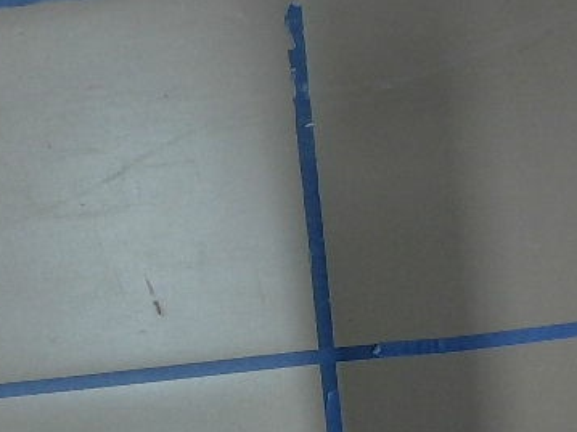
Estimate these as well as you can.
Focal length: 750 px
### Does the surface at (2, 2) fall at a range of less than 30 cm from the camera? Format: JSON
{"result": false}

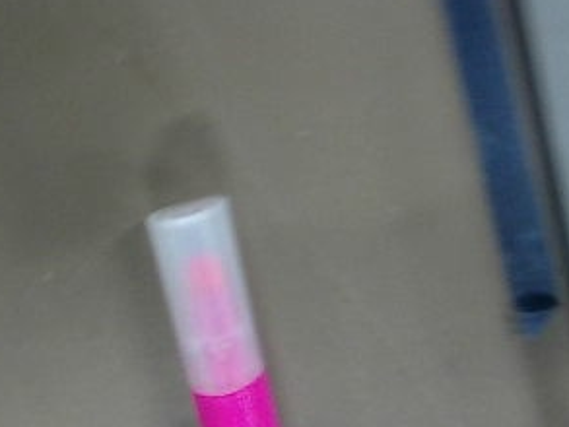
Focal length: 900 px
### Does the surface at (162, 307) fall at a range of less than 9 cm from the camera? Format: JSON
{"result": false}

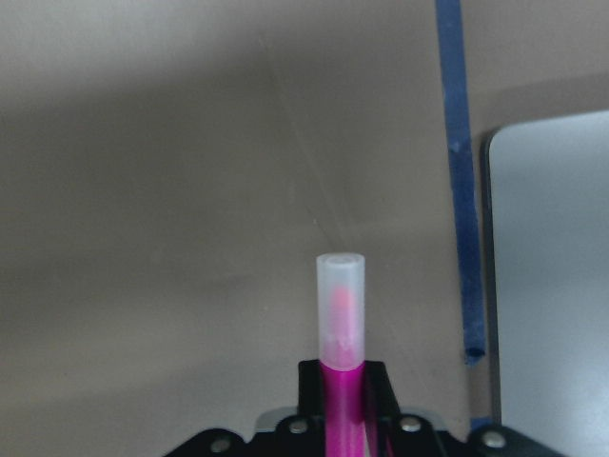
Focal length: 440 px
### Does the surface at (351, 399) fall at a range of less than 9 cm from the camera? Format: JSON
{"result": false}

